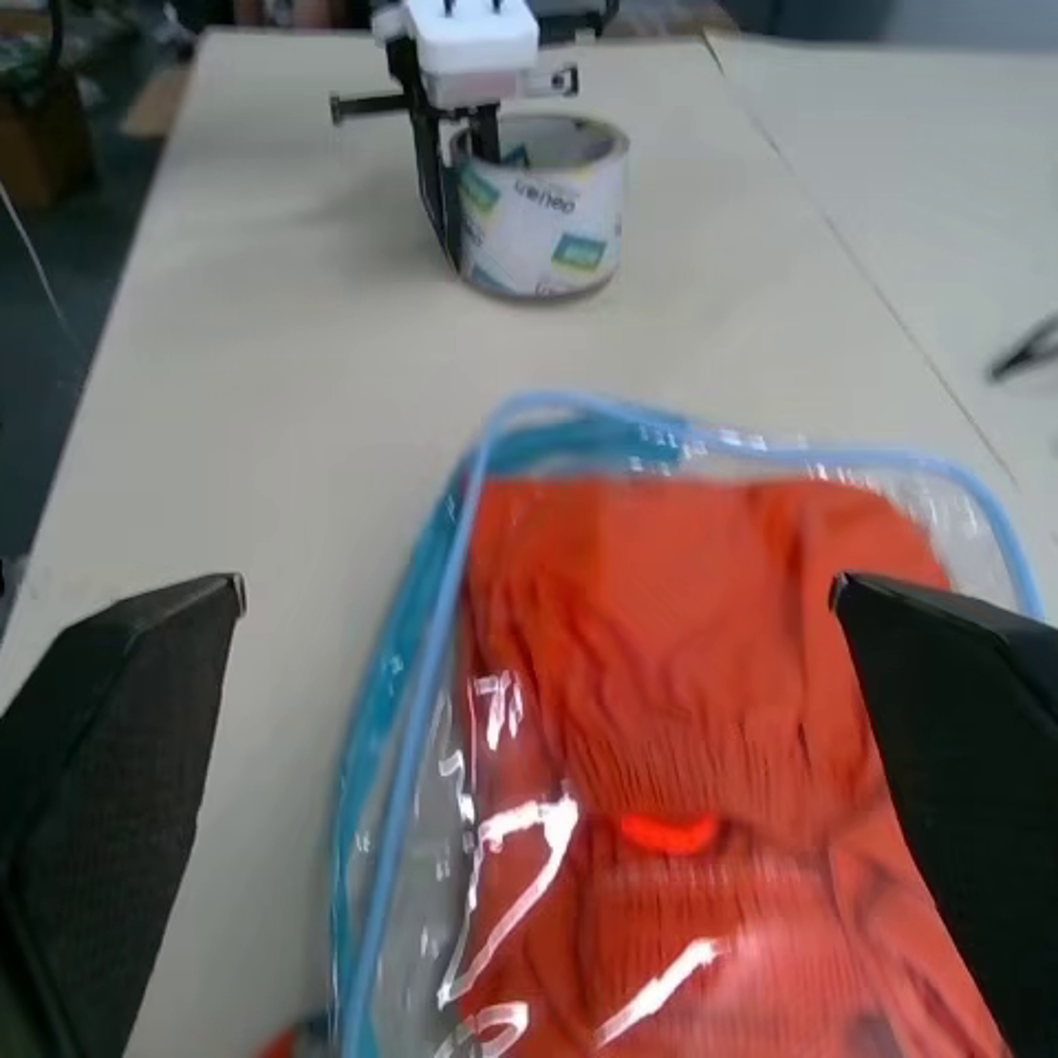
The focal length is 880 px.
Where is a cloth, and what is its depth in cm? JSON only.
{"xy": [728, 902], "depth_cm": 20.8}
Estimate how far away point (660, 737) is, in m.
0.235
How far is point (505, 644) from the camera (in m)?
0.253
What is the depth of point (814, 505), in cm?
29.8
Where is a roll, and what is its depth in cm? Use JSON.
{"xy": [541, 210], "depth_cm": 39.5}
